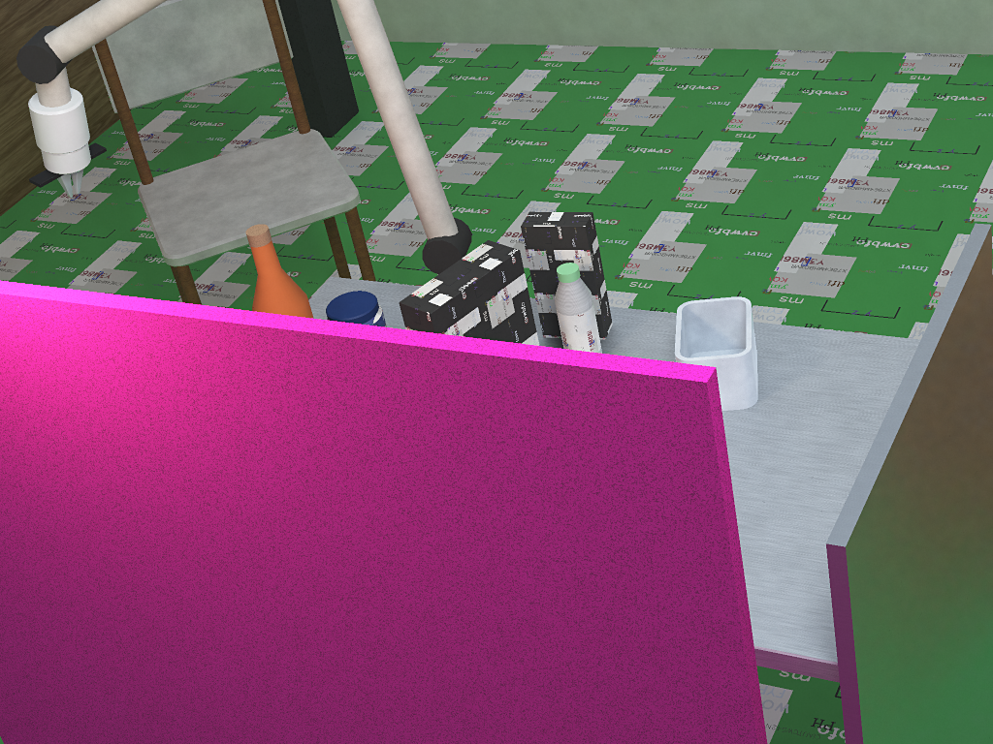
Q: The bin near (720,337) is how far from the camera in m? Just the number.
A: 2.28
Q: Report the depth value at the box near (558,249). In m, please. Just the number.
A: 2.30
Q: If I'm looking through this camera, how far away is the bottle near (576,311) in m? Just the number.
A: 2.27
Q: From the camera, how far is the surface at (462,289) in m? Just the number.
A: 2.17
Q: Taking 1.7 m as the threshold, is the surface at (38,40) beyond it from the camera? (yes/no)
A: Yes
